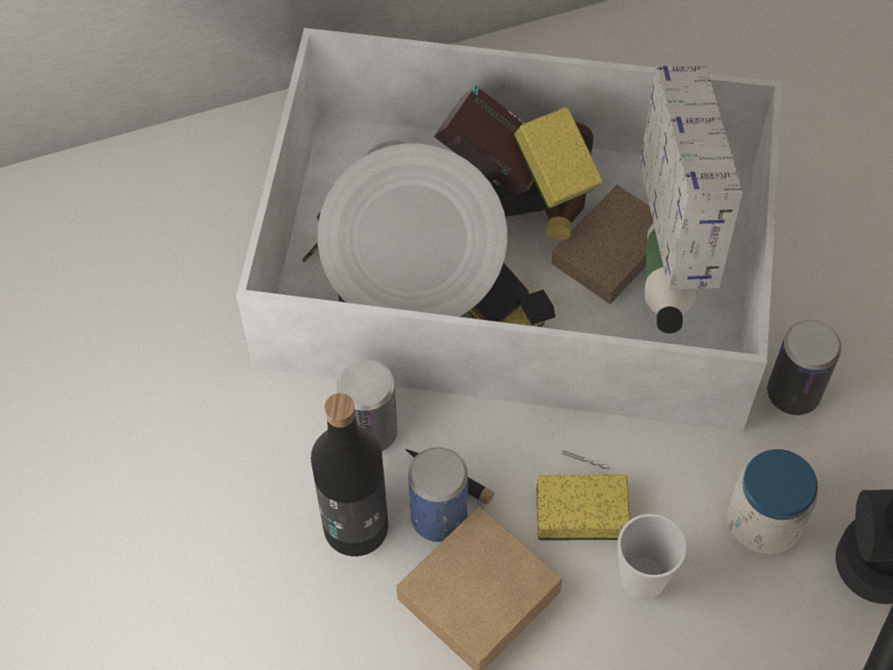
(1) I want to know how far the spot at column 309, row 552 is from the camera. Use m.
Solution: roughly 1.82 m
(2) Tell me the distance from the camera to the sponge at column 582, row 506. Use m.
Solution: roughly 1.81 m
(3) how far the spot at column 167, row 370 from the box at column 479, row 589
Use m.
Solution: roughly 0.49 m
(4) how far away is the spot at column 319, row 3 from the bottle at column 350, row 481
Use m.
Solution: roughly 0.70 m
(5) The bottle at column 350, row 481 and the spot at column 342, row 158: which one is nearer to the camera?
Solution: the bottle at column 350, row 481
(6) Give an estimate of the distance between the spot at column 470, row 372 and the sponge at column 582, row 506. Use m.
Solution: roughly 0.21 m
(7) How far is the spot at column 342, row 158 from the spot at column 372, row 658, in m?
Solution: roughly 0.69 m
